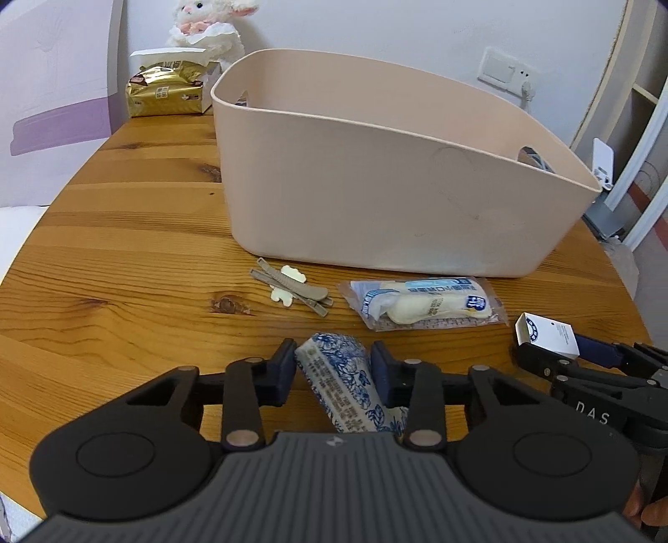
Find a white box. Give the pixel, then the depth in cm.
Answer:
(545, 334), 19.4 cm

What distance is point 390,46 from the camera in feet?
1.682

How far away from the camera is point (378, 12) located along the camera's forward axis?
1.486 ft

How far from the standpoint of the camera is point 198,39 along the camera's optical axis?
1.182 ft

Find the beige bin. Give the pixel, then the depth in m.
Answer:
(375,188), 0.162 m

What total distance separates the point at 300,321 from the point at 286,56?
0.256m

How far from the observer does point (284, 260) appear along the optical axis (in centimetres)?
22.7

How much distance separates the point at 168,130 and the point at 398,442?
439 millimetres

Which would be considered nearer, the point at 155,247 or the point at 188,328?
the point at 188,328

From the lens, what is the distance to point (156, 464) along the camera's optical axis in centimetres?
4.6

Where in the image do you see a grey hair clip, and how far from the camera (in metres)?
(292, 288), 0.207 metres

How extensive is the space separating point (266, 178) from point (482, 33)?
26.44 inches

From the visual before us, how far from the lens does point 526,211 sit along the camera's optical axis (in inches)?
6.89

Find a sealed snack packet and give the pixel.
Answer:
[421,303]

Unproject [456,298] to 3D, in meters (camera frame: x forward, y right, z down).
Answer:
(0.202, 0.084, 0.017)

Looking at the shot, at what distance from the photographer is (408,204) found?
171 mm

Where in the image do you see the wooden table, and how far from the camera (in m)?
(125, 259), 0.206 m

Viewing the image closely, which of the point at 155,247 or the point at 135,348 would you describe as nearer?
the point at 135,348

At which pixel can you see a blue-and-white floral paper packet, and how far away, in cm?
(340,376), 11.8 cm

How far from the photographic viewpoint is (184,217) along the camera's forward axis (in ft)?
0.801

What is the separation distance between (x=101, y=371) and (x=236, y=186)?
0.476 ft

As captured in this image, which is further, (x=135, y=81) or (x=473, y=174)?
(x=135, y=81)

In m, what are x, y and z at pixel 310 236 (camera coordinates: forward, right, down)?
(0.197, -0.015, -0.024)
